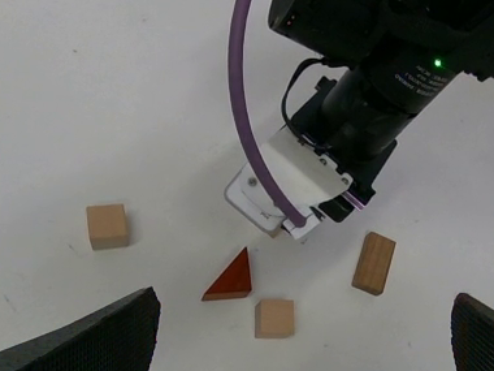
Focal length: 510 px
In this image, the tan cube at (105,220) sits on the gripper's left.
